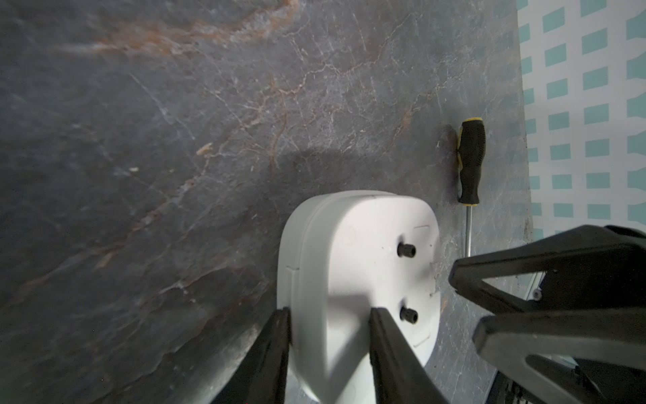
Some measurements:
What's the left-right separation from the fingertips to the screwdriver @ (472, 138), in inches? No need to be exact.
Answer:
right: 6 in
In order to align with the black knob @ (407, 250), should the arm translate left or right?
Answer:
right
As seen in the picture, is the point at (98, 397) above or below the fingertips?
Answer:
below
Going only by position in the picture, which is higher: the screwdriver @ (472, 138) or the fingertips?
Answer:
the screwdriver @ (472, 138)
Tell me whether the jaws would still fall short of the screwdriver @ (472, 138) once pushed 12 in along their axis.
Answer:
nope
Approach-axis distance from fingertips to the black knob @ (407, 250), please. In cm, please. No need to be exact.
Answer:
around 2 cm
